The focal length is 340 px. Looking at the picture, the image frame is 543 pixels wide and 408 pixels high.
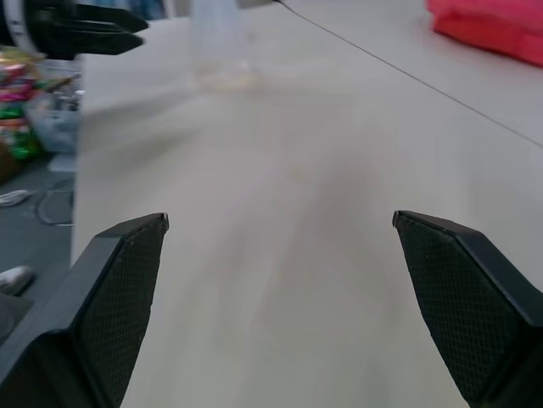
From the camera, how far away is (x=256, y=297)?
0.629 feet

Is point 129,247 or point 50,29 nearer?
point 129,247

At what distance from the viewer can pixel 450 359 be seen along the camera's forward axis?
0.241ft

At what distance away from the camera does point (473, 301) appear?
0.218 ft

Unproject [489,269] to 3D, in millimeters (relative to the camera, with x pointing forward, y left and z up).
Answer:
(64, -43, -13)

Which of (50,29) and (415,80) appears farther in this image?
(415,80)

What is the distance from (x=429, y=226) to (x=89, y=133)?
13.45 inches

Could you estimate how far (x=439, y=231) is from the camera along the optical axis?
3.11 inches

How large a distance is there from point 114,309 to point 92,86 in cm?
43.3

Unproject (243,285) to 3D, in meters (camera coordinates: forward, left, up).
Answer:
(0.198, 0.014, -0.048)

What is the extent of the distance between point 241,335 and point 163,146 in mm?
203

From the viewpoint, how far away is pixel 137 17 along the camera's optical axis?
341 mm

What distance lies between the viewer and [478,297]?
0.065 meters

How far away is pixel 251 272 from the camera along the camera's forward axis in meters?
0.204

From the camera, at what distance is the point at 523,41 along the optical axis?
422mm

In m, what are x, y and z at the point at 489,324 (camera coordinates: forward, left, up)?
(0.062, -0.042, -0.023)

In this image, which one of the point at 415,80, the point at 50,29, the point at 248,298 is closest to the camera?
the point at 248,298

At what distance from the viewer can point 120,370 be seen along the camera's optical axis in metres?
0.067

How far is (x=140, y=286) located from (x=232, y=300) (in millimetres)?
117

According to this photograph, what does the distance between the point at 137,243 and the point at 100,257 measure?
11 millimetres

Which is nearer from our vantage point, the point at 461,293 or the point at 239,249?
the point at 461,293

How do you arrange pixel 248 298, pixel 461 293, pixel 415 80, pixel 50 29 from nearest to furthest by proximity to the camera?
pixel 461 293
pixel 248 298
pixel 50 29
pixel 415 80

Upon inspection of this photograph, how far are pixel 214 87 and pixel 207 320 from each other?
0.993 feet
